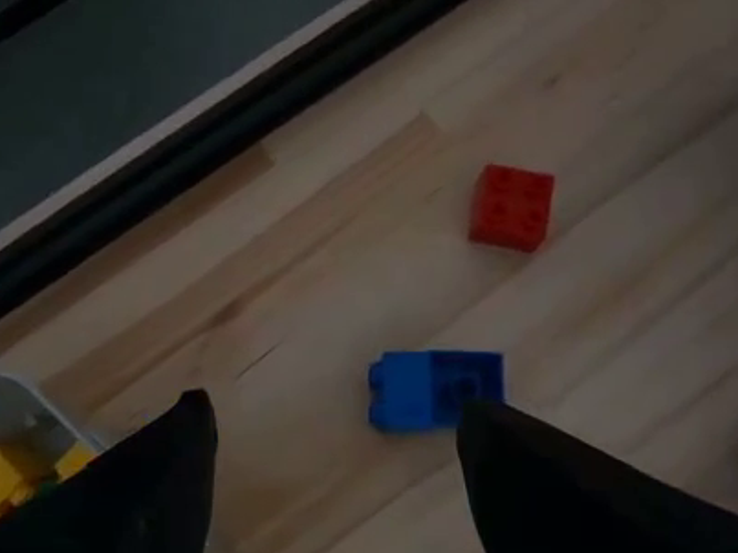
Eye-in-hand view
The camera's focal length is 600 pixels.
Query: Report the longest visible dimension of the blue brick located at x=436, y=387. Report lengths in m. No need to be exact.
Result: 0.06 meters.
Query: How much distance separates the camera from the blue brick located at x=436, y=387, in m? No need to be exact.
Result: 0.24 meters.
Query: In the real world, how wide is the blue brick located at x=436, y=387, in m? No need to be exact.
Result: 0.03 meters.
